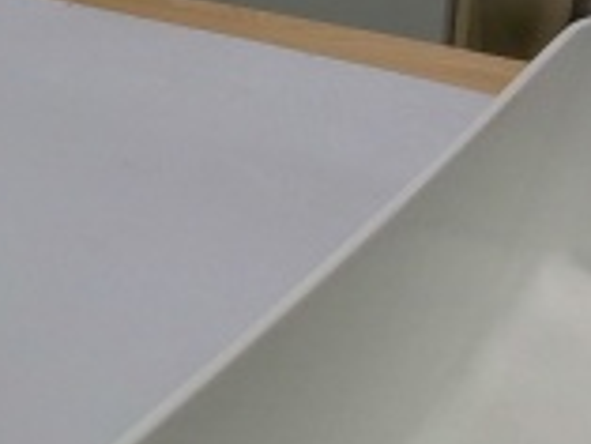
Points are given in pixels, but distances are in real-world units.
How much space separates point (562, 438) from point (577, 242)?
8.4cm

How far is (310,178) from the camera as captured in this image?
1.251ft

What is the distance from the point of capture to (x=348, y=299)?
0.180 m

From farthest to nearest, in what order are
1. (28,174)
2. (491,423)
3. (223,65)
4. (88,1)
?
1. (88,1)
2. (223,65)
3. (28,174)
4. (491,423)

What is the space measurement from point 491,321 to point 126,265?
0.138 m

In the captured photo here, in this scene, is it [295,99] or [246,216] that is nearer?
[246,216]

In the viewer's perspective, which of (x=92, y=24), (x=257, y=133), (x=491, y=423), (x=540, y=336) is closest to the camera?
(x=491, y=423)

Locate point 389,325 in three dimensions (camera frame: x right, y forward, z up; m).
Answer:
(0.022, 0.205, -0.025)

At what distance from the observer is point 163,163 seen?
0.394 meters

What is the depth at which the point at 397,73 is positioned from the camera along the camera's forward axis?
47.9cm

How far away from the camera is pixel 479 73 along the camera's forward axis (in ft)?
1.712

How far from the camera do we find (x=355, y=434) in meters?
0.210

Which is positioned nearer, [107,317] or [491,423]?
[491,423]

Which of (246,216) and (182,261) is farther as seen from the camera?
(246,216)

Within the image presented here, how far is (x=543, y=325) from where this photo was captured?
29.7cm

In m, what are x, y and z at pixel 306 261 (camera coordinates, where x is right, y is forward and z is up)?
(0.003, 0.327, -0.016)

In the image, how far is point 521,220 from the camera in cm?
28.0

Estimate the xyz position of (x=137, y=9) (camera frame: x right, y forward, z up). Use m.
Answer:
(-0.125, 0.634, 0.168)

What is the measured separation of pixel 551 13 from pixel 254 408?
1.996m

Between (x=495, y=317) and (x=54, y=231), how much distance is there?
181mm

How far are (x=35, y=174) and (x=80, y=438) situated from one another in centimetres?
17.6

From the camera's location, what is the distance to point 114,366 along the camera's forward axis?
0.275 m

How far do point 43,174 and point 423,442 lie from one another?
227mm
